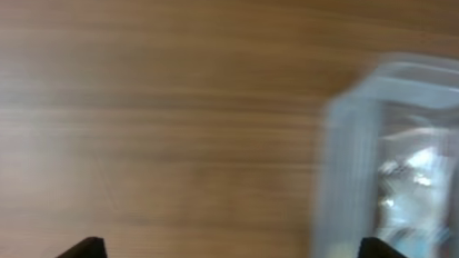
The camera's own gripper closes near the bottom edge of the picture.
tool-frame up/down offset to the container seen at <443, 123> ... 3 inches down
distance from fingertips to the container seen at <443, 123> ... 12 inches
